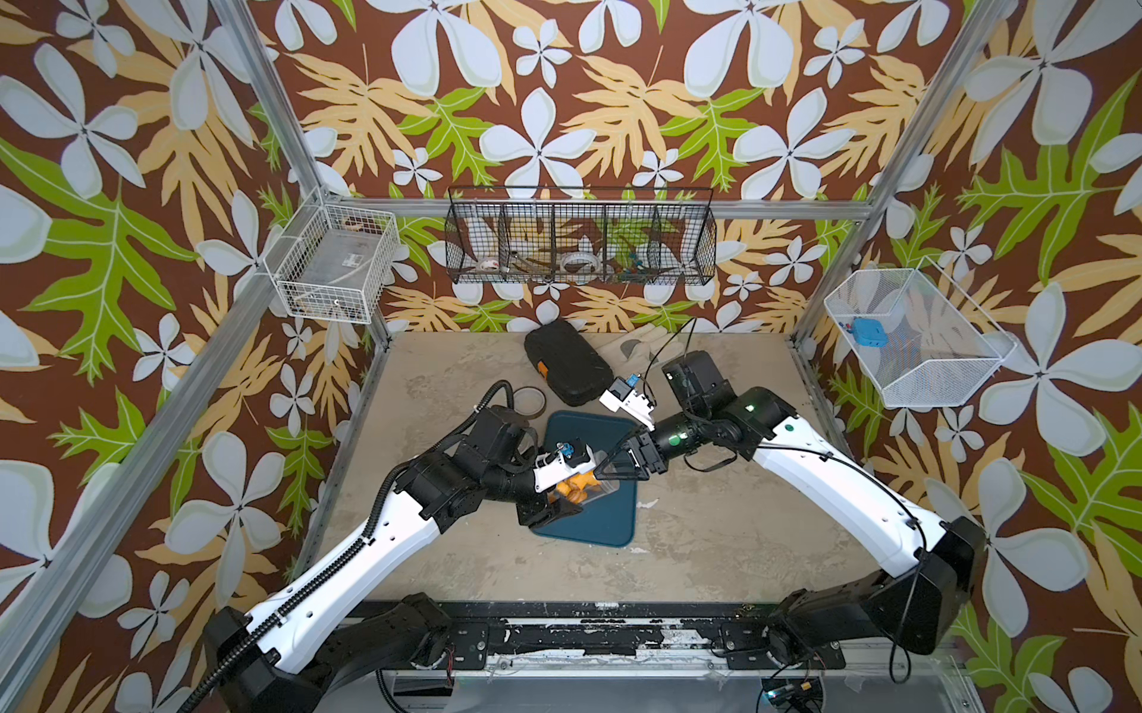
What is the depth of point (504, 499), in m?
0.597
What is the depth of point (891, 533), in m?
0.427
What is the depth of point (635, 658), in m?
0.750
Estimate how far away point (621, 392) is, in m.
0.639
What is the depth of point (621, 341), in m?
1.220
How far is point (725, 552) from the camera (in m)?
0.866
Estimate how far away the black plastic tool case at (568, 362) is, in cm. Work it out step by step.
True span ≈ 17.3 cm
Edge pixels: (542, 383), (593, 342)
Span in the image = √((593 − 542)² + (383 − 342)²) = 65 px
Focal length ≈ 440 px
Distance from the camera = focal length × true span / span in the image = 440 × 17.3 / 65 = 117.1 cm
